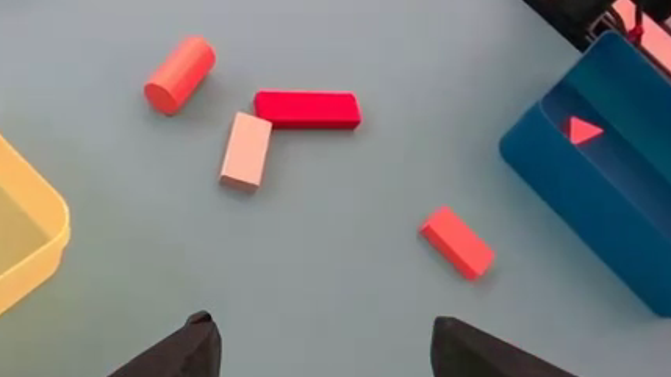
To move the orange cylinder @ <172, 85> closer to the middle of the picture, which way would it have to go, left or right?
right
To swap the places of the orange cylinder @ <172, 85> and the red bar @ <297, 110>, which way in the image must the red bar @ <297, 110> move, left or right?
left
With a dark bar growing down from the image's top, would the orange bar @ <241, 172> stay uncovered longer than the red bar @ <297, 110>?
yes
